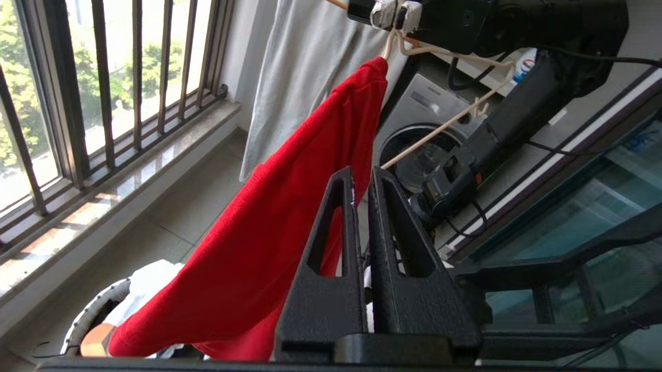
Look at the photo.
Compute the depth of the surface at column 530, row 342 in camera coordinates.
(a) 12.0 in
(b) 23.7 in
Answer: a
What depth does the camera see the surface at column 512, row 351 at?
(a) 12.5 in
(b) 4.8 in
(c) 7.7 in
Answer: a
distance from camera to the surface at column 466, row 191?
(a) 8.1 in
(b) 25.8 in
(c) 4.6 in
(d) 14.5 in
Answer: b
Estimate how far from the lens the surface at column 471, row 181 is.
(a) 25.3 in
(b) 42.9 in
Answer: a
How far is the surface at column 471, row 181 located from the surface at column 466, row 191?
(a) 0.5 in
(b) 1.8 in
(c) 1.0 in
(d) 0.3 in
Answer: c
